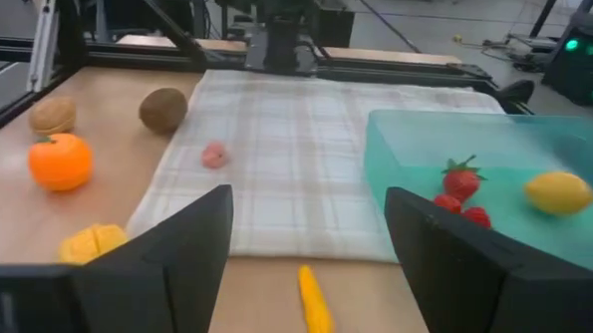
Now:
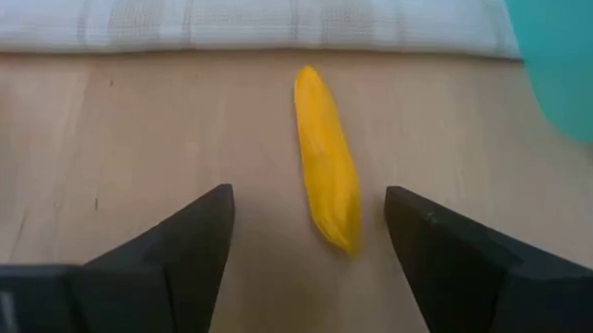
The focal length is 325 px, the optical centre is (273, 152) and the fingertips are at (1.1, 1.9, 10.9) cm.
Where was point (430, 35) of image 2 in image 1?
[358, 252]
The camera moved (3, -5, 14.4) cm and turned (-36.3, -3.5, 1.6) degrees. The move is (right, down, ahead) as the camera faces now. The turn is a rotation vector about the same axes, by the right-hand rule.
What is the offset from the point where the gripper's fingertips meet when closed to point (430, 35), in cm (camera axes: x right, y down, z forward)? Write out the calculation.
Match in image 1: (358, 252)
Lens distortion: small
With the camera's turn undone = (358, 252) rotated by (36.3, 3.5, -1.6) degrees = (381, 36)
Disparity in x = 381 − 430 = -49 px
Pixels from centre = 381 − 273 = 108 px
Depth = (focal length × move right − pixels from centre × move ahead) / disparity = (325 × 3 − 108 × 14.4) / (-49) = (975 − 1555.2) / (-49) = -580.2 / (-49) = 11.8 cm
Right of the camera = (x − centre x) × depth / focal length = (430 − 273) × 11.8 / 325 = 5.7 cm
Down from the camera = (y − centre y) × depth / focal length = (35 − 152) × 11.8 / 325 = -4.2 cm
From the fingertips = (right, down, depth) − fingertips = (5.7, -4.2, 11.8) − (1.1, 1.9, 10.9) = (4.6, -6.1, 0.9) cm
Between the fingers? no
